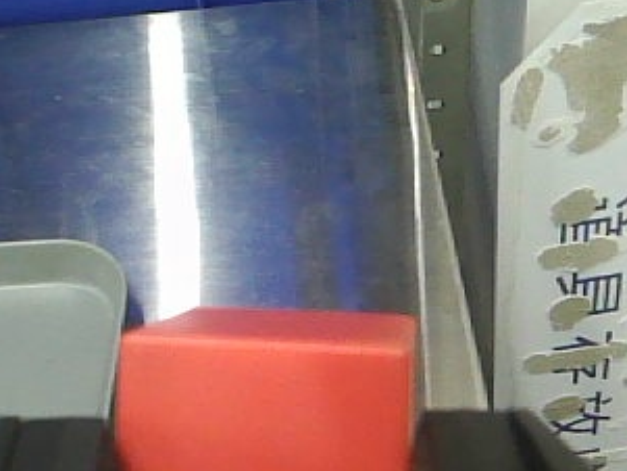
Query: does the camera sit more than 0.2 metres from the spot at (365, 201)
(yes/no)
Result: Yes.
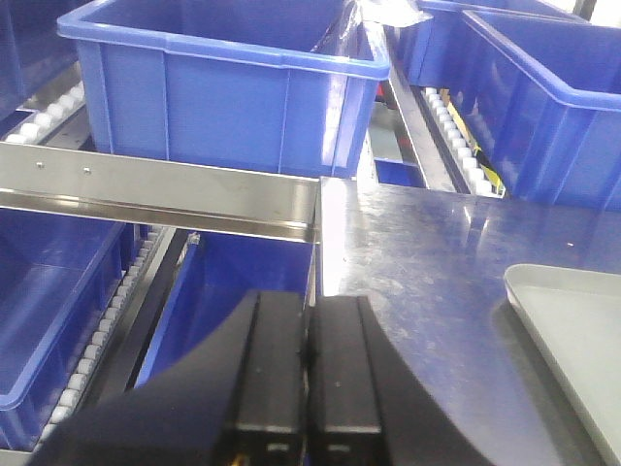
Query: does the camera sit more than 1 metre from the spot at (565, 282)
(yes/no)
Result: No.
